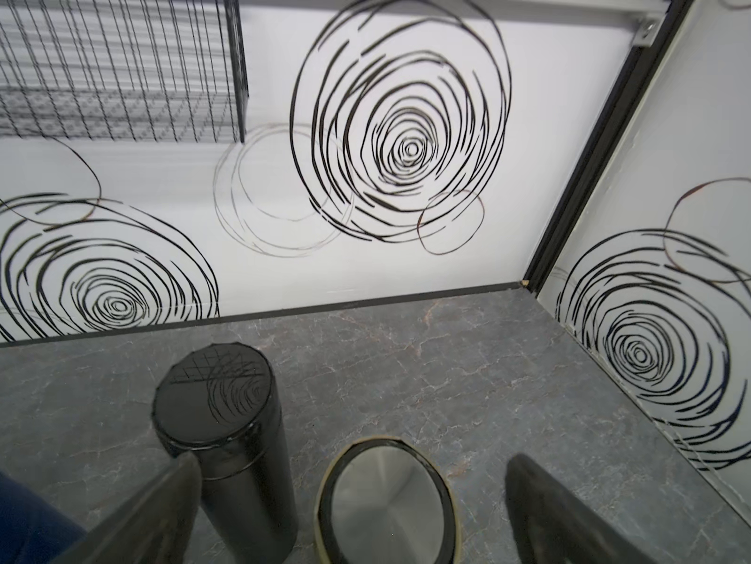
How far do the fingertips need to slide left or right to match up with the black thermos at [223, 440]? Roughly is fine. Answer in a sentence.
In the left-right direction, the black thermos at [223, 440] is displaced from the claw by 0.06 metres left.
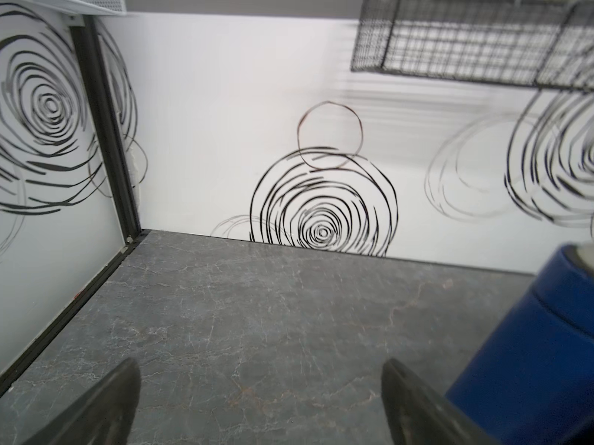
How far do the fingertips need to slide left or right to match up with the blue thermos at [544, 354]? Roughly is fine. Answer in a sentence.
In the left-right direction, the blue thermos at [544, 354] is displaced from the claw by 0.18 metres right.
